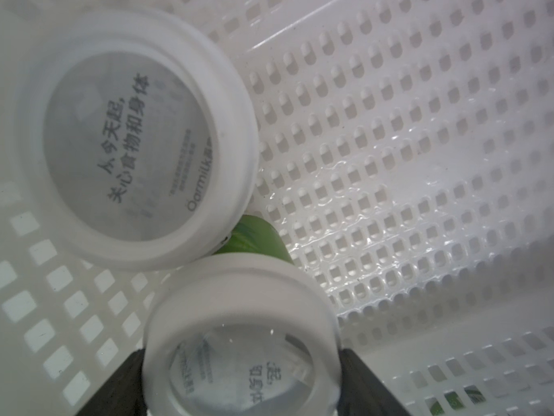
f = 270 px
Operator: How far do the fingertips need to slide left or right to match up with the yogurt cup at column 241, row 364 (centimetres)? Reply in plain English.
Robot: 0.1cm to the left, roughly.
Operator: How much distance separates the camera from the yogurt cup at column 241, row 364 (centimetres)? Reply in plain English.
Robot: Around 8.4cm.
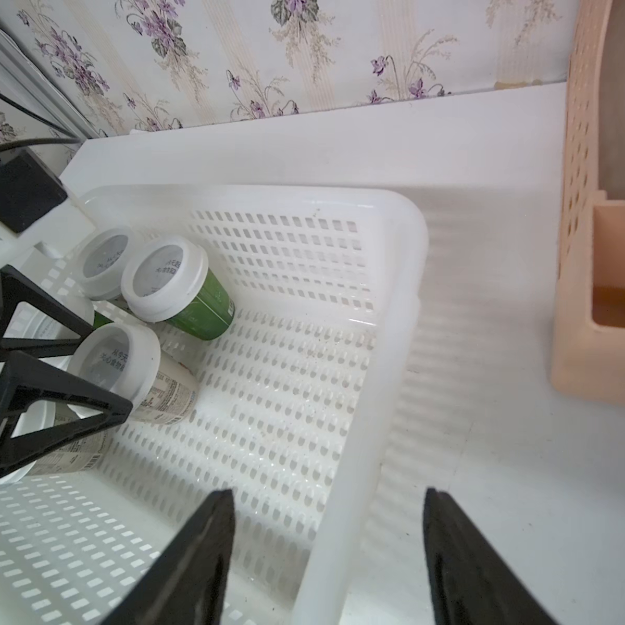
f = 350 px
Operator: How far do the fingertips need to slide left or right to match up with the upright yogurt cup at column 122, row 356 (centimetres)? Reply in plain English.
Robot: 14.9cm to the left, roughly.
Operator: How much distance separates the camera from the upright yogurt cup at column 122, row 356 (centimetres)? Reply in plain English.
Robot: Around 25.9cm.
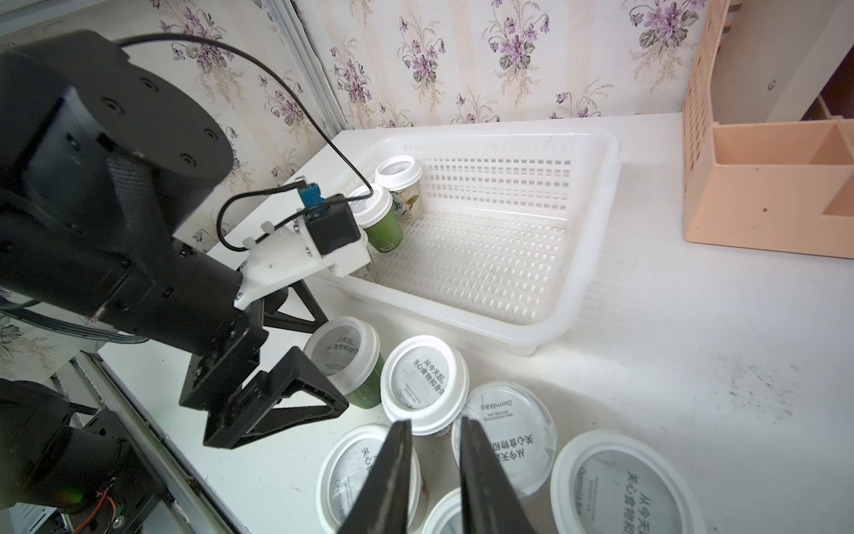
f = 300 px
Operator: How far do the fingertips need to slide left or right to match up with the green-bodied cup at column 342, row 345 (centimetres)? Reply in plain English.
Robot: 8.6cm to the left, roughly.
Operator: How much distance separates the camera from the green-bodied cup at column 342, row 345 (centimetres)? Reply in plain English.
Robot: Around 28.9cm.
